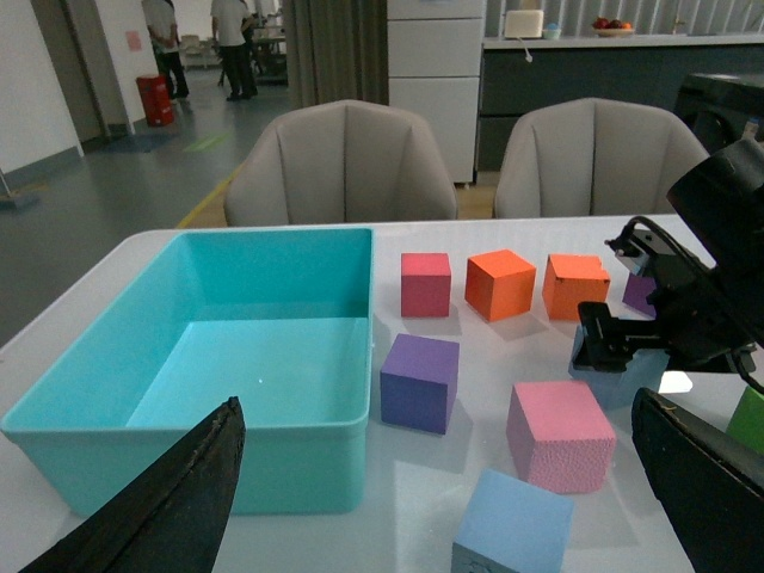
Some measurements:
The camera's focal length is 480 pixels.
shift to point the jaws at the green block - Right 28.2 centimeters / down 20.8 centimeters.
